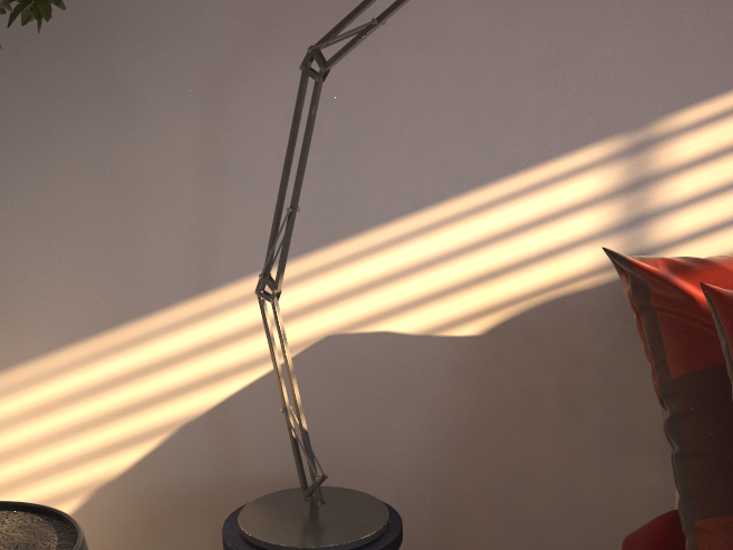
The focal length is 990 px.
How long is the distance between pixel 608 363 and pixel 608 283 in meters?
0.16

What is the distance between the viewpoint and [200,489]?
211cm

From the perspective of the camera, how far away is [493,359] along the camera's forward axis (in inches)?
78.5

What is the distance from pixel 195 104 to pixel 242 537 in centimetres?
84

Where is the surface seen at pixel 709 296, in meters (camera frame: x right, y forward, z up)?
(0.50, 1.45, -0.03)

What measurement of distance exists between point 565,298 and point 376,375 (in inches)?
16.2

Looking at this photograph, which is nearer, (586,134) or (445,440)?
(586,134)

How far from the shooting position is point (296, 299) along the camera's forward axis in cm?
201

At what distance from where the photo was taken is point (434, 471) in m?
2.05

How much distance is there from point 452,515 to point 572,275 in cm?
57

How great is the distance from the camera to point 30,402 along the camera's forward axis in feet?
6.93

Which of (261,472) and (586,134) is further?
(261,472)

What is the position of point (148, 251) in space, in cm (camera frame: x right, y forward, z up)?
(-44, 203, 5)

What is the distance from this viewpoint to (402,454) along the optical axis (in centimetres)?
205

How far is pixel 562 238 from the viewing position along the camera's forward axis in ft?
6.37

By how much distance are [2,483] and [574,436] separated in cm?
124

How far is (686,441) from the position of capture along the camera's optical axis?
161 cm

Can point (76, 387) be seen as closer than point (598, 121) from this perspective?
No

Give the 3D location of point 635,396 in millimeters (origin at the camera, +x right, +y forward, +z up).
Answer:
(544, 1978, -246)

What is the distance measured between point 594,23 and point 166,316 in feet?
3.33

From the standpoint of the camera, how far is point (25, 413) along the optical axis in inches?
83.3
